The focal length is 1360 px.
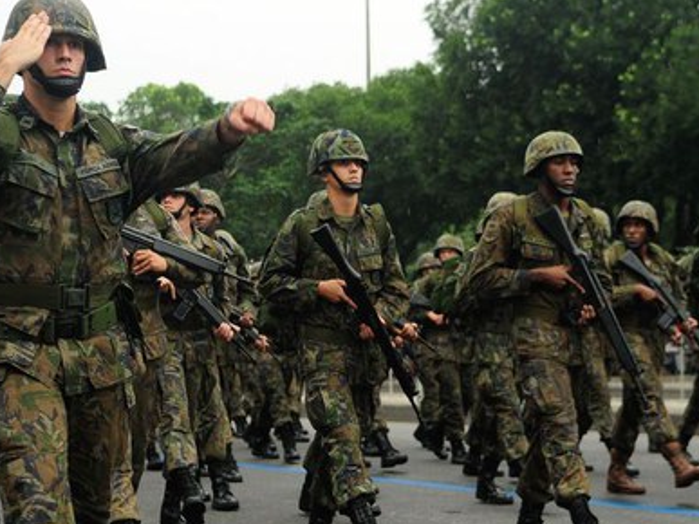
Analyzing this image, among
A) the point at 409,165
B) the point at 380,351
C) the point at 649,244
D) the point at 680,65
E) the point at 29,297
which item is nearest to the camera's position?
the point at 29,297

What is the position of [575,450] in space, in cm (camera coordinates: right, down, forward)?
(119, 99, 717)

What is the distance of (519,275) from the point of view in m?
7.51

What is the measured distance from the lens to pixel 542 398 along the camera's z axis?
287 inches

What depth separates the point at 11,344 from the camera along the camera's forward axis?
4371 mm

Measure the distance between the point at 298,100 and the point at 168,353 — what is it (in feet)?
138

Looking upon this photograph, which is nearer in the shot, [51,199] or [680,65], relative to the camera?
[51,199]

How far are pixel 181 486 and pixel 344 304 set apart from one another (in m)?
1.68

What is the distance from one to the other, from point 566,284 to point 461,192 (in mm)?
28488

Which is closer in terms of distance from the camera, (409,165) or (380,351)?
(380,351)

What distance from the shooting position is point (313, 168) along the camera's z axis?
793 centimetres

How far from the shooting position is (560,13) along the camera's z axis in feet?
110

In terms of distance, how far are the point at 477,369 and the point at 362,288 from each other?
3881mm

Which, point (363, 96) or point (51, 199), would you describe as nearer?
point (51, 199)

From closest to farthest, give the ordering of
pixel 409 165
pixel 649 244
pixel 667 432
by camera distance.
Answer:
pixel 667 432 < pixel 649 244 < pixel 409 165

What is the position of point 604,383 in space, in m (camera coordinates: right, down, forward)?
(2.04, 0.98, 10.95)

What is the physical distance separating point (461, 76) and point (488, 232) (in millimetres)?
27500

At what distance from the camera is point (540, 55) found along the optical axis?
33.6m

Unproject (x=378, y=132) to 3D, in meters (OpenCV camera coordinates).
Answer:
(0.92, -4.11, 43.42)

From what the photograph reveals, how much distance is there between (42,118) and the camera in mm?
4605

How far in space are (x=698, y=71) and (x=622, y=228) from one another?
20.0 meters

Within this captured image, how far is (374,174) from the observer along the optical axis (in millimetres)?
42361

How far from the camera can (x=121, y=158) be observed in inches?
187
